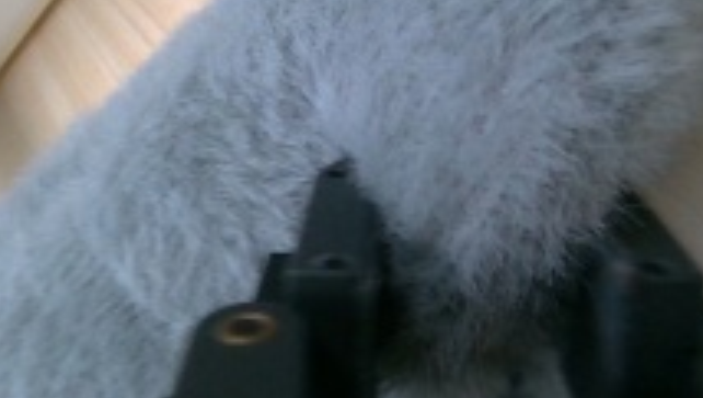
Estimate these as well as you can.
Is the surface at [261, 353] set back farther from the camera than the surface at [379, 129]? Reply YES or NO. NO.
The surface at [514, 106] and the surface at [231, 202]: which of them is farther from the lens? The surface at [231, 202], I'd say.
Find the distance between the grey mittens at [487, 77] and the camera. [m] Depth: 0.084 m.
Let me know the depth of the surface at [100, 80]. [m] The camera is 0.220 m from the surface at [100, 80].
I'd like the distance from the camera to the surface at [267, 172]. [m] Estimated at 0.100 m.
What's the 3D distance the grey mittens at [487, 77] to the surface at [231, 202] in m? Somewhere around 0.041 m.
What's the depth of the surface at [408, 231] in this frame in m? Estimated at 0.086 m.
